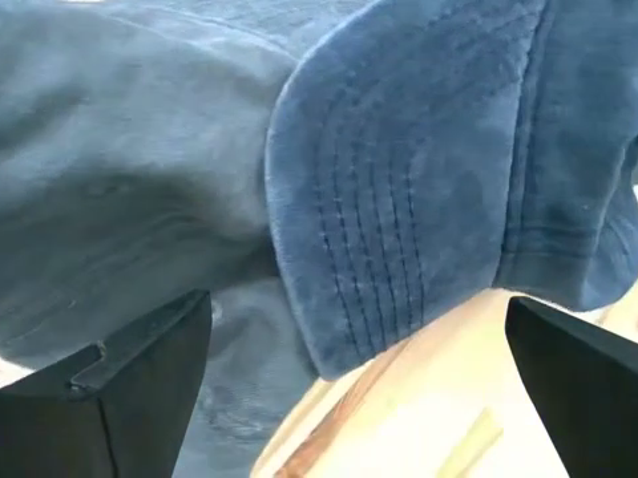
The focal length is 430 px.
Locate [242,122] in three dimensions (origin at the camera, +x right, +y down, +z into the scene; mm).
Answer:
(-20, -30, 112)

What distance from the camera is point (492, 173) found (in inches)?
5.05

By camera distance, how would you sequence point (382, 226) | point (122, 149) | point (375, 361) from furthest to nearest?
1. point (375, 361)
2. point (382, 226)
3. point (122, 149)

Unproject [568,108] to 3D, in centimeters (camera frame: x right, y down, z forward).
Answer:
(7.2, -3.8, 12.1)

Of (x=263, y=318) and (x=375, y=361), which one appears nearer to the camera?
(x=263, y=318)

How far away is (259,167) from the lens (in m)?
0.113

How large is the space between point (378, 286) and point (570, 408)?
6.1cm

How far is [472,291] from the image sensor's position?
0.148 meters

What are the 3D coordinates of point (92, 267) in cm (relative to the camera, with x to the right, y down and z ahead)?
(-5.7, 0.7, 11.0)

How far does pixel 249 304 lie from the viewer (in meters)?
0.125

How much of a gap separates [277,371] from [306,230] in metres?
0.045

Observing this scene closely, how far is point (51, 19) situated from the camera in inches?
4.01

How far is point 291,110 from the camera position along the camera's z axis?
113mm

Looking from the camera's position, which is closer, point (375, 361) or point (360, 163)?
point (360, 163)

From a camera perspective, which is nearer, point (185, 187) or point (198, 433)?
point (185, 187)

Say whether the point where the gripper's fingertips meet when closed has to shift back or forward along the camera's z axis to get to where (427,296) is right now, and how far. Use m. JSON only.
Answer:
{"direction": "forward", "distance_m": 0.030}

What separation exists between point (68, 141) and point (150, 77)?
0.024 metres

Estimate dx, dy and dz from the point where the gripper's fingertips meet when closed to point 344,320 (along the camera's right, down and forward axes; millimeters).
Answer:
(-7, 5, 23)

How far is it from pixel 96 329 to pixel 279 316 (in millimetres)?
49

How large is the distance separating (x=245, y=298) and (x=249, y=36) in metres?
0.075

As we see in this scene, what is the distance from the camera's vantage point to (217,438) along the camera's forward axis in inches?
5.19

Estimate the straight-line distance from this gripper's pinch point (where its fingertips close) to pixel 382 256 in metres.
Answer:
0.025

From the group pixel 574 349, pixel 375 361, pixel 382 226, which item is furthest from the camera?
pixel 375 361

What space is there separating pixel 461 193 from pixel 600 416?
71 millimetres

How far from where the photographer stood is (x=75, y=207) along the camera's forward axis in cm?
10.3

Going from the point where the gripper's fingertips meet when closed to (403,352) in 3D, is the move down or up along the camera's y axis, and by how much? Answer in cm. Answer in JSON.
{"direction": "down", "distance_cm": 4.2}

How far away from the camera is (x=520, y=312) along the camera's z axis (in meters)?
0.100
